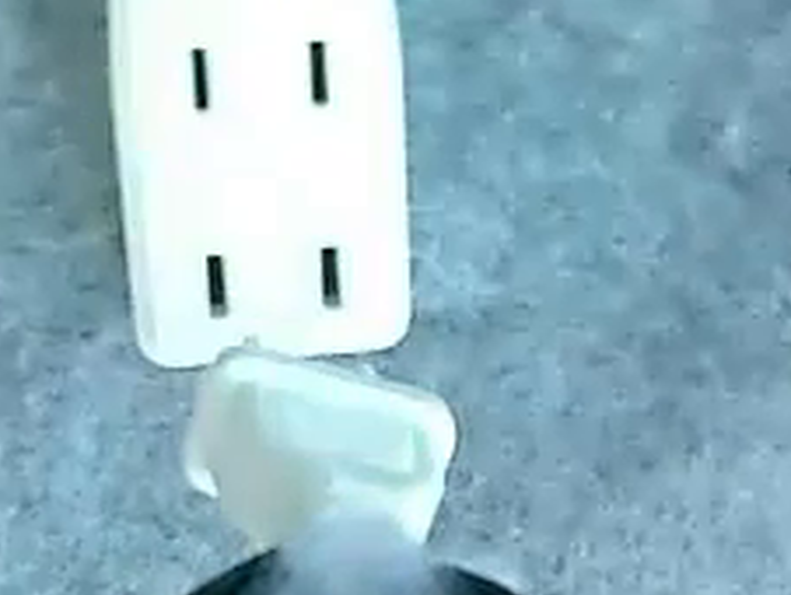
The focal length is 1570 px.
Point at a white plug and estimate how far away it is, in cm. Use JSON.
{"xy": [253, 1], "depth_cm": 16.0}
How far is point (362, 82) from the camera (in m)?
0.165
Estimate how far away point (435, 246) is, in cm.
18.8
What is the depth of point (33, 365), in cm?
18.1
